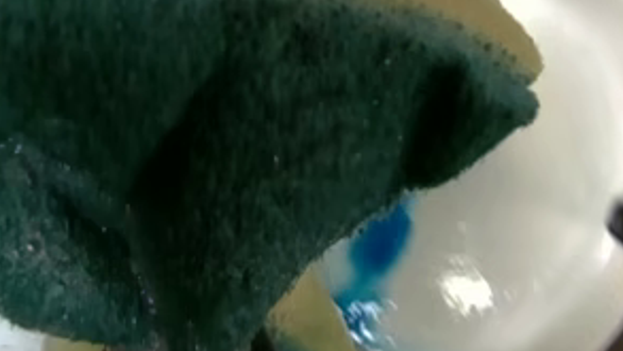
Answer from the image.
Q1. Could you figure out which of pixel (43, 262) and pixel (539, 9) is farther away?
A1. Pixel (539, 9)

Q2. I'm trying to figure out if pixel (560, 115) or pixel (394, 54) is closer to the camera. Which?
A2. Pixel (394, 54)

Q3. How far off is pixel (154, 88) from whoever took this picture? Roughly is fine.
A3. About 6 centimetres

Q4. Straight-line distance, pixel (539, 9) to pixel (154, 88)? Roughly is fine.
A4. About 25 centimetres

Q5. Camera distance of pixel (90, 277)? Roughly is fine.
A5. About 7 centimetres

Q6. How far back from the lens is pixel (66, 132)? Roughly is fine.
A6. About 6 centimetres

